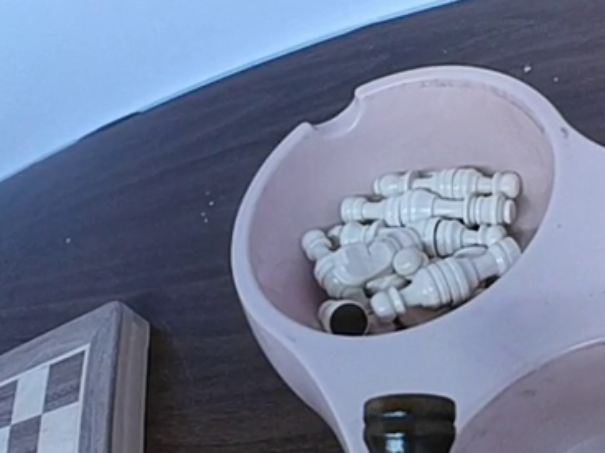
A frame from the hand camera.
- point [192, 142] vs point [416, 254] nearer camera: point [416, 254]
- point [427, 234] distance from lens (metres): 0.220
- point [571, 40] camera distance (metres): 0.281
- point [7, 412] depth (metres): 0.283
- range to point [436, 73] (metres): 0.231
